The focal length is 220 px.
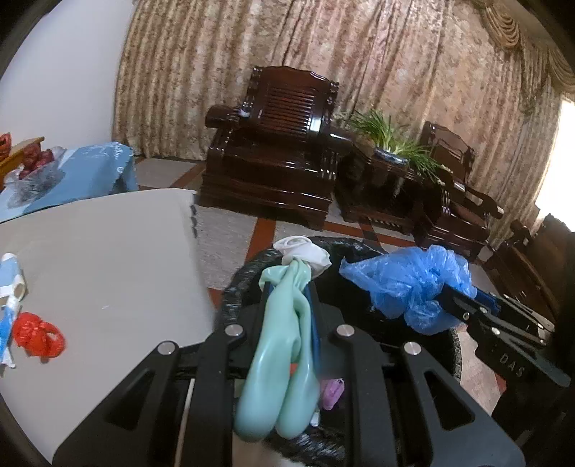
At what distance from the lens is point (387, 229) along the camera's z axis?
1635 mm

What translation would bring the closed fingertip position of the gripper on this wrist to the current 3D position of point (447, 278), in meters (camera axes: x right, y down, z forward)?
(0.121, -0.002, 0.004)

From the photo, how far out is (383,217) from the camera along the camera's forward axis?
155.6 cm

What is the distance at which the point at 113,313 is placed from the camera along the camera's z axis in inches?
7.71

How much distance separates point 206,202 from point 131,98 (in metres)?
1.631

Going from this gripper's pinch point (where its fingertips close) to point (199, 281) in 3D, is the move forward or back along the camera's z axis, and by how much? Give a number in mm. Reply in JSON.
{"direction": "forward", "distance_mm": 152}

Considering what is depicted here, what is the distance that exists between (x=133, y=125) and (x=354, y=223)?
236.4cm

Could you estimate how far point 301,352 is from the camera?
8.0cm

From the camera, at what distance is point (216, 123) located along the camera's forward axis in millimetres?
1078

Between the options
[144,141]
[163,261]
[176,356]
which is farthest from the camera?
[144,141]

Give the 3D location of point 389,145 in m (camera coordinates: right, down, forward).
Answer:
(0.720, -0.653, 1.387)

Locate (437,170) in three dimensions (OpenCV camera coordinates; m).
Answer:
(1.167, -0.515, 1.395)

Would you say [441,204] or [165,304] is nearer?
[165,304]

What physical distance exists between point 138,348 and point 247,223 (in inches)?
44.08

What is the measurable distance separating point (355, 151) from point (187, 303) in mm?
1593

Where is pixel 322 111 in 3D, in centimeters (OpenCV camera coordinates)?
(25.9, -97.8, 152.9)

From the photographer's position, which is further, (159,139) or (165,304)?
(159,139)

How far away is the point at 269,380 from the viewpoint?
0.209 ft

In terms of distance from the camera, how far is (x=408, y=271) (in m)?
0.159

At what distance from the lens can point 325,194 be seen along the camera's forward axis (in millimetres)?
1264

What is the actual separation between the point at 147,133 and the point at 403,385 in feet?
8.178

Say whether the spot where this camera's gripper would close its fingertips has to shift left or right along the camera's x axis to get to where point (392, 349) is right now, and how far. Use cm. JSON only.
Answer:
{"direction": "right", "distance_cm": 4.0}

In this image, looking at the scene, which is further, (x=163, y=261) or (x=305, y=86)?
(x=305, y=86)

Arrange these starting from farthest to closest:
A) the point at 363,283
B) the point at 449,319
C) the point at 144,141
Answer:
1. the point at 144,141
2. the point at 363,283
3. the point at 449,319

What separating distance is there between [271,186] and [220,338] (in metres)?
1.226

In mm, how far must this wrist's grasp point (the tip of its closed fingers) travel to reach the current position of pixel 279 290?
30

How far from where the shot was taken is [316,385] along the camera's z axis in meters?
0.071
